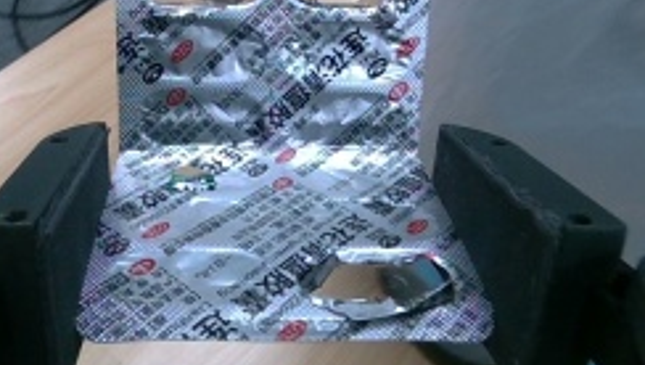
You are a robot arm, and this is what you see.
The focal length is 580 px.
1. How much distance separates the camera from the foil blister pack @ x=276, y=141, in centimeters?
roughly 11.3 centimeters
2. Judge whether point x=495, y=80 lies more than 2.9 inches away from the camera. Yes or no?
yes
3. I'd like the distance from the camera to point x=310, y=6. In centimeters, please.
roughly 10.7 centimeters
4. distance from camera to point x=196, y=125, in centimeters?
roughly 10.9 centimeters
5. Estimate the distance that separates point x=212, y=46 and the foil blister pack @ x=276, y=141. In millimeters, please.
roughly 22 millimeters
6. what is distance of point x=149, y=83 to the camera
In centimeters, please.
roughly 10.5 centimeters
